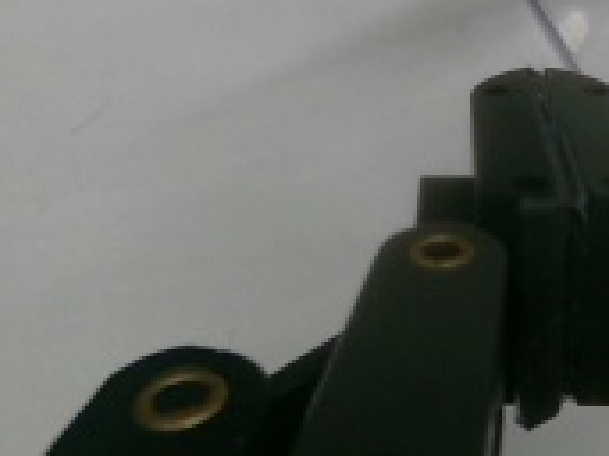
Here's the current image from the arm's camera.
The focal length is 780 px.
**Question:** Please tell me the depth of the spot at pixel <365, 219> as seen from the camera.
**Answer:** 15 centimetres.

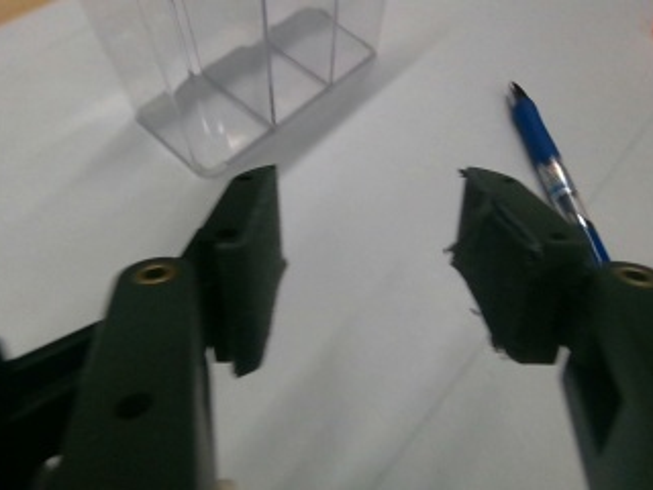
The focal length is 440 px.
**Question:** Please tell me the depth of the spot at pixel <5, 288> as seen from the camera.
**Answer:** 18 centimetres.

